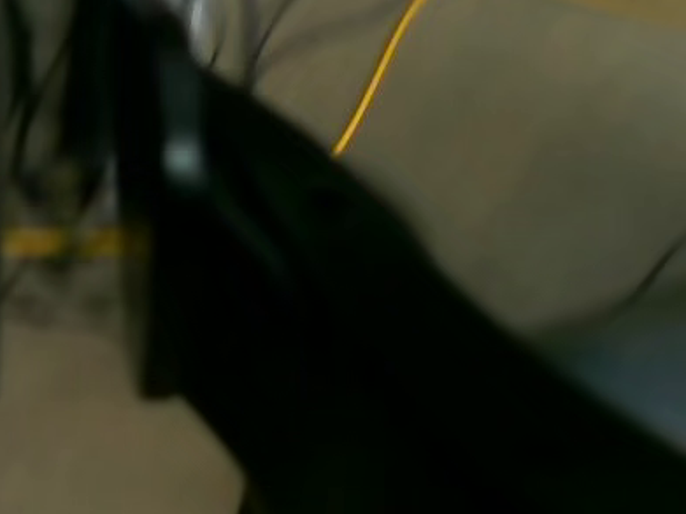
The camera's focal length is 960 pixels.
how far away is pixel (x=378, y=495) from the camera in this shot 7.2 cm
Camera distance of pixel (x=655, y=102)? 80.6 cm
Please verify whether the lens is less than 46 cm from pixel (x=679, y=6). no
